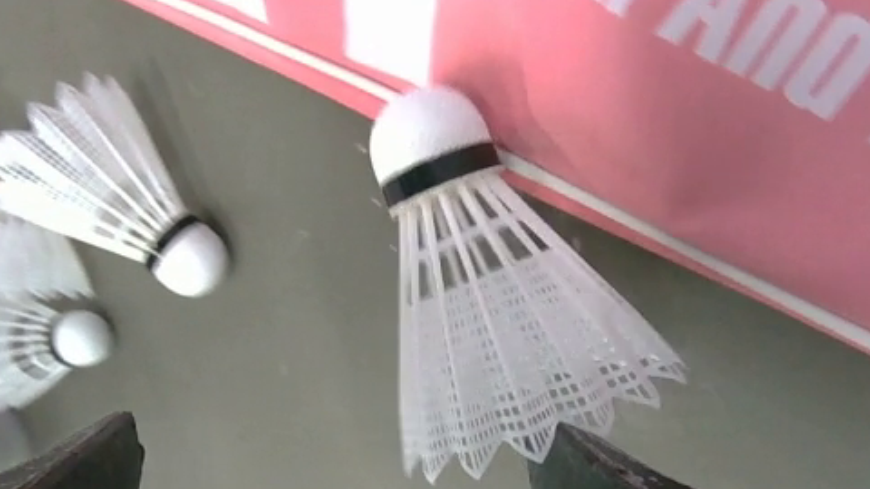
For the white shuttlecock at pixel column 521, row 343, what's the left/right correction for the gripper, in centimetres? Best guess: 3.6 cm right.
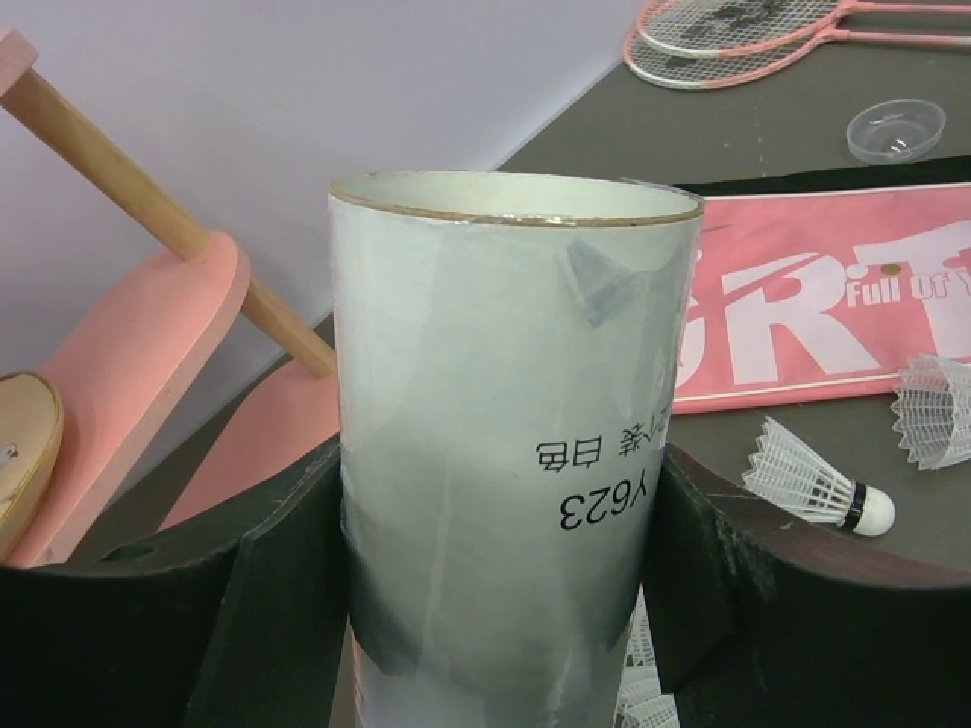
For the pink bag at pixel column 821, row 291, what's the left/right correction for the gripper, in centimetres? Best guess: 22.0 cm right.
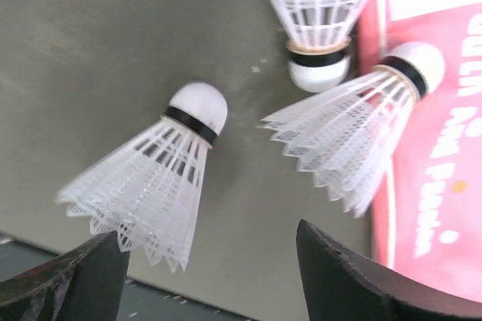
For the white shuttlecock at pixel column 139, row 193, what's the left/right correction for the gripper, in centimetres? Best guess: 3.1 cm left.
